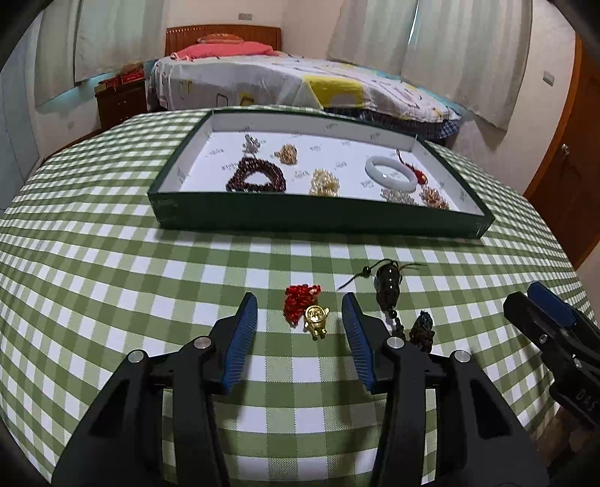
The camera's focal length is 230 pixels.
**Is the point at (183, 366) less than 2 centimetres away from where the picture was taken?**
Nope

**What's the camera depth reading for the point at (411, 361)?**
6.5 centimetres

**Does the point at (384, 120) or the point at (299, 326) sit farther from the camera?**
The point at (384, 120)

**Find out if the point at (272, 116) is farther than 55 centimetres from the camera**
Nope

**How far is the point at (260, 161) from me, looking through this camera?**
22.4 centimetres

